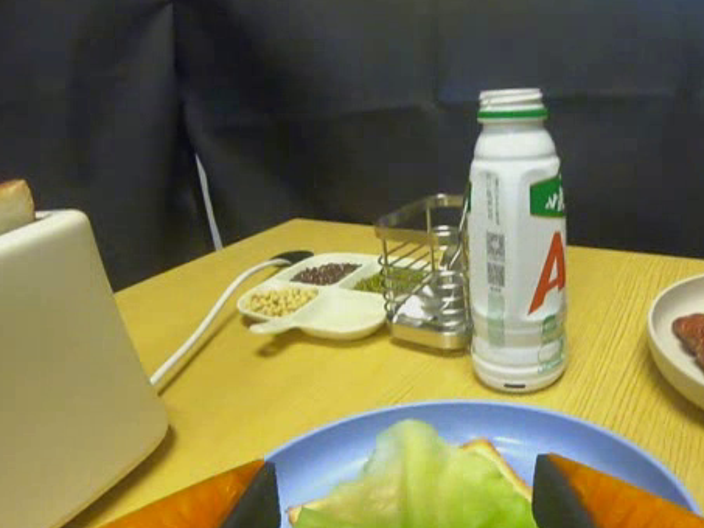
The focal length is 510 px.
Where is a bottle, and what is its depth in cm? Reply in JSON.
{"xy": [516, 243], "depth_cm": 27.2}
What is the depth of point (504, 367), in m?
0.31
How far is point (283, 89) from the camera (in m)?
0.78
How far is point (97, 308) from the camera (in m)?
0.23
